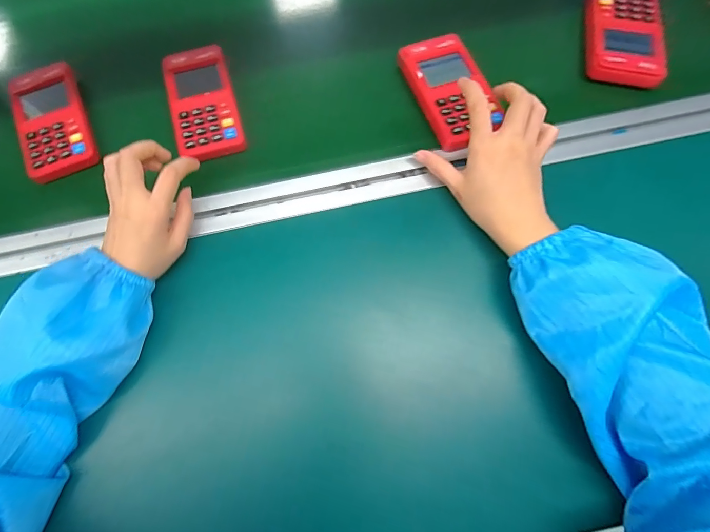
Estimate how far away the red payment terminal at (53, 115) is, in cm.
42.3
